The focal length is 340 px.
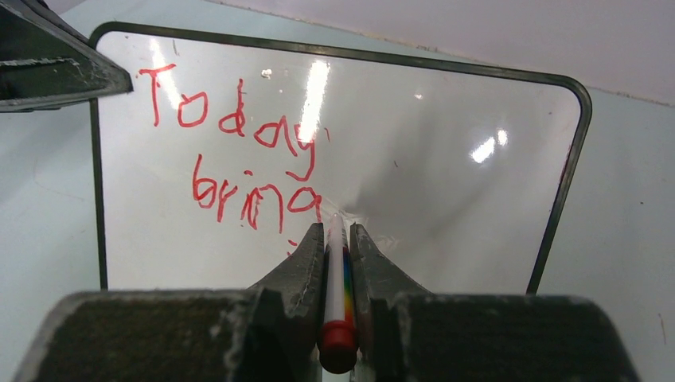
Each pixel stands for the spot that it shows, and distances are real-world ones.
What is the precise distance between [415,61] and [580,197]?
0.892 feet

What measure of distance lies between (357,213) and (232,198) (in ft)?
0.266

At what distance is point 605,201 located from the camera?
0.347m

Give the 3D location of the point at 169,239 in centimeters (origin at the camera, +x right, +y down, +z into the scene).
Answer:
(-11.8, 3.2, 23.5)

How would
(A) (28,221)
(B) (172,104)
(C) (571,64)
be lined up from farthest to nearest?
(C) (571,64), (A) (28,221), (B) (172,104)

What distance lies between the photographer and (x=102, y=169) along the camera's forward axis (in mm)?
230

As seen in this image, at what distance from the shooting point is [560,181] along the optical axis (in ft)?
0.632

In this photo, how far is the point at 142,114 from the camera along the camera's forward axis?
218mm

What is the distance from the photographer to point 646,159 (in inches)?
15.00

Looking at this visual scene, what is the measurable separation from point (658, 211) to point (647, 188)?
0.096 ft

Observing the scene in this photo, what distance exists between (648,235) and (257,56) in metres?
0.385

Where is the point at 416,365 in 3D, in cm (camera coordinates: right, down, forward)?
(0.7, 1.7, 3.3)

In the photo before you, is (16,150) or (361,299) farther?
(16,150)

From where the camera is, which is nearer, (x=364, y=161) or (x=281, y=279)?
(x=281, y=279)

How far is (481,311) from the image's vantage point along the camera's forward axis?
3.4cm

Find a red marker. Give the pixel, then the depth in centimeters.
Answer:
[336, 295], 8.8 centimeters

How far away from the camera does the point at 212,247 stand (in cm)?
23.2

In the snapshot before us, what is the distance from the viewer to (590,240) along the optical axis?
32.1 centimetres
